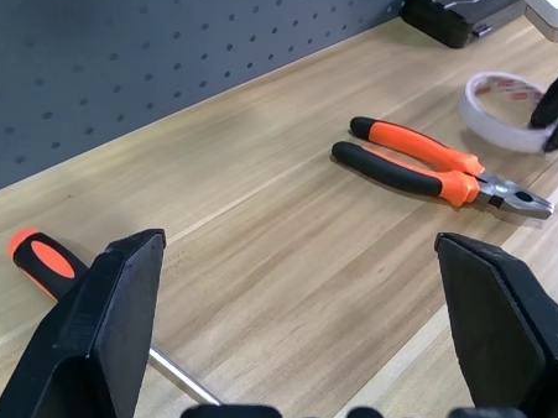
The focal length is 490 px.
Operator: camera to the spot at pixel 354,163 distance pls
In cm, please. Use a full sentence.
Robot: The spot at pixel 354,163 sits 35.3 centimetres from the camera.
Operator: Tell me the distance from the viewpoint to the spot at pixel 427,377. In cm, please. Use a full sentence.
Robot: The range from the camera to the spot at pixel 427,377 is 25.5 centimetres.
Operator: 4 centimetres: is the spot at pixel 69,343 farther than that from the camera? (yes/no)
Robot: yes
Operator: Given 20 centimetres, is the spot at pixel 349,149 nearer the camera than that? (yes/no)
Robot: no
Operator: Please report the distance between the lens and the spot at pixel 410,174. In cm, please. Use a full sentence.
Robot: The distance from the camera to the spot at pixel 410,174 is 34.3 centimetres.
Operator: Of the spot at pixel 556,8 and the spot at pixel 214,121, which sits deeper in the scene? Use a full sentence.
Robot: In terms of distance to the camera, between the spot at pixel 556,8 and the spot at pixel 214,121 the larger belongs to the spot at pixel 214,121.
